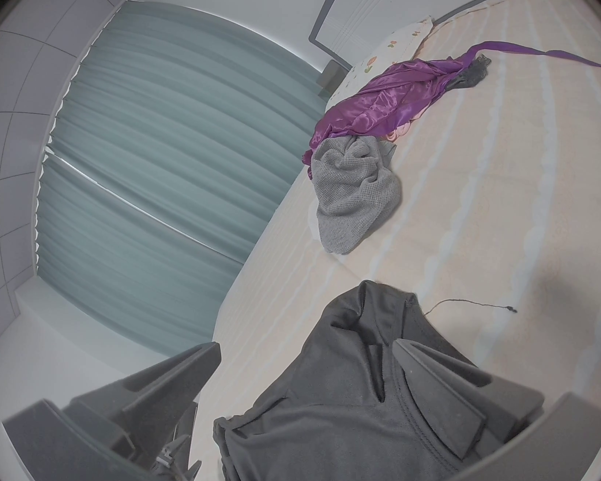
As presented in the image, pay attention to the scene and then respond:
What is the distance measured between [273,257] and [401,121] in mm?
557

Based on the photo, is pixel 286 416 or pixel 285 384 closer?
pixel 286 416

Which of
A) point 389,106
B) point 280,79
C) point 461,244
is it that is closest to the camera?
point 461,244

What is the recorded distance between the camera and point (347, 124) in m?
0.319

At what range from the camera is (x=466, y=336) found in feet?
0.339

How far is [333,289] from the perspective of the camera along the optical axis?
0.933ft

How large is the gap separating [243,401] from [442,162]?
574 mm

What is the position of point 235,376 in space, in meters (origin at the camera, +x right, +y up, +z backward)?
(-0.185, -0.377, -0.438)

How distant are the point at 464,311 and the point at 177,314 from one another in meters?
2.195

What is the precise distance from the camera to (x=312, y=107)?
1.363m

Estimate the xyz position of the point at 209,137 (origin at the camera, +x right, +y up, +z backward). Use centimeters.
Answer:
(-68.7, 77.9, -125.6)

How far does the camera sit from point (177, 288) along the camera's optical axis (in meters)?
1.577

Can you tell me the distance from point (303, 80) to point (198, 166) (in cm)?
108.2

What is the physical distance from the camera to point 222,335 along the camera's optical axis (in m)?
0.832

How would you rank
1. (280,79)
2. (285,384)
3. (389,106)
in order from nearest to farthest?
(285,384) < (389,106) < (280,79)

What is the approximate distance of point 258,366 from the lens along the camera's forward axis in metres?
0.358

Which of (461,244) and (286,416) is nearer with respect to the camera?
(461,244)

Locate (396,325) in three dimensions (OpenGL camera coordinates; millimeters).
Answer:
(91, -80, -157)

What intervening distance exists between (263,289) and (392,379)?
51.4cm

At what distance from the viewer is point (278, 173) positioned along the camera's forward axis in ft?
4.791

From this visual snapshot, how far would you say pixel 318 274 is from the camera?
0.344m

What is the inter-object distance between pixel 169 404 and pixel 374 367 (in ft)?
0.541

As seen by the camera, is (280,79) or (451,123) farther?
(280,79)
